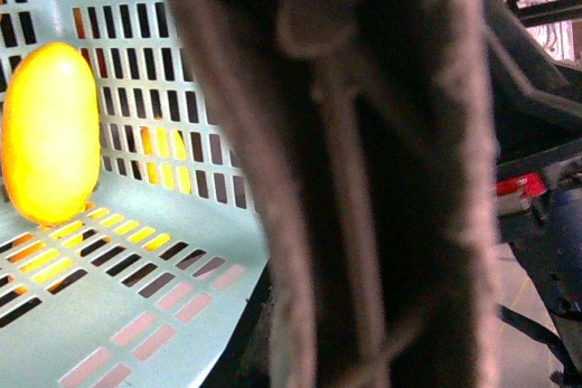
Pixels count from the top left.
Query: How long is the yellow fruit at (50, 120) please?
a) 11.9 centimeters b) 5.7 centimeters
Result: a) 11.9 centimeters
Query: What depth does the camera see the yellow fruit at (50, 120) at?
a) 47.0 centimeters b) 27.4 centimeters c) 80.7 centimeters d) 138.6 centimeters
Result: b) 27.4 centimeters
